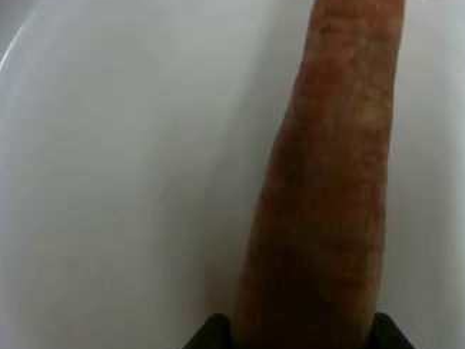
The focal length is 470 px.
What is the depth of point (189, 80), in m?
0.105
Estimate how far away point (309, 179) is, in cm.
7.8
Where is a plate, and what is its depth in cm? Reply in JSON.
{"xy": [77, 75], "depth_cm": 10.7}
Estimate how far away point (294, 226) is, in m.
0.077
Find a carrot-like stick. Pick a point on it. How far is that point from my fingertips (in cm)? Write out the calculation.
Where the fingertips would meet: at (292, 336), depth ≈ 9.5 cm
Carrot-like stick: at (314, 258), depth ≈ 7.6 cm
Forward = object depth - fingertip depth = 7.6 - 9.5 = -1.9 cm
Right of the fingertips ≈ 0.4 cm
Down from the fingertips ≈ -2.0 cm
Straight-line distance = sqrt(forward^2 + right^2 + down^2) = sqrt((-1.9)^2 + 0.4^2 + (-2.0)^2) = 2.8 cm
